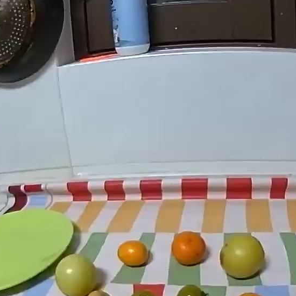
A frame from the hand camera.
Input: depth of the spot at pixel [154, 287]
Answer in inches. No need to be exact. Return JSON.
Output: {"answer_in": 14}
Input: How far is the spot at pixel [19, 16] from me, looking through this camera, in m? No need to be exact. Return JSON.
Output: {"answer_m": 0.50}
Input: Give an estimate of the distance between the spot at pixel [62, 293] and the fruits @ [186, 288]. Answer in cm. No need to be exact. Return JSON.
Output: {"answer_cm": 15}
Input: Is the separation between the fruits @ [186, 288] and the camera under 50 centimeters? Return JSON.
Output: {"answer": true}
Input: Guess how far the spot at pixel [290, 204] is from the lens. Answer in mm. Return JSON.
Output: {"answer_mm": 504}
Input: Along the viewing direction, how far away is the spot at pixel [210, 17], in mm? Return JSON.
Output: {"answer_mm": 559}
